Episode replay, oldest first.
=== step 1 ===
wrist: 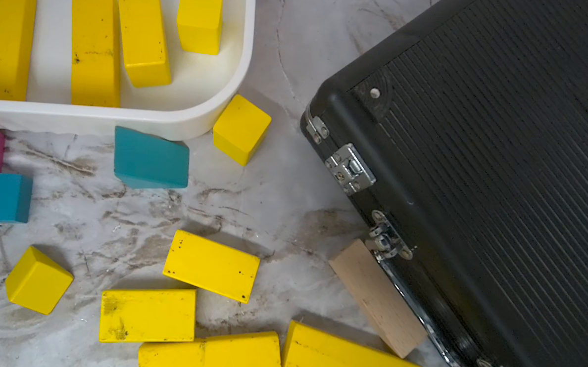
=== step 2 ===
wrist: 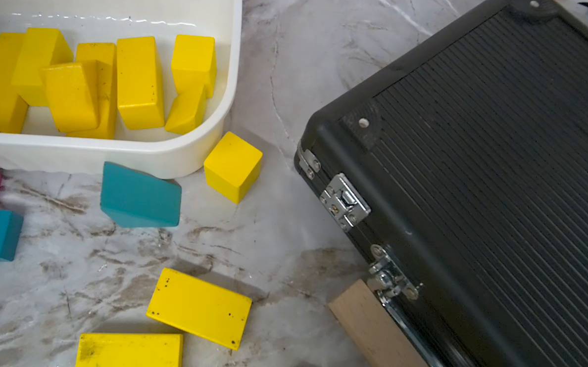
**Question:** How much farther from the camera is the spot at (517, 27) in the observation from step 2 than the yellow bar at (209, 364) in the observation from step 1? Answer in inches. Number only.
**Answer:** 2.3

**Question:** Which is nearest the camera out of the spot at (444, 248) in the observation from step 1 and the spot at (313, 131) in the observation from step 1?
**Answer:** spot at (444, 248) in the observation from step 1

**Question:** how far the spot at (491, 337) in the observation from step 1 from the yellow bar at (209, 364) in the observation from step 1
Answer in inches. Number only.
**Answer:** 6.5

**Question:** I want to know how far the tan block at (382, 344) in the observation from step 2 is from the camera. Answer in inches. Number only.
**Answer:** 8.2

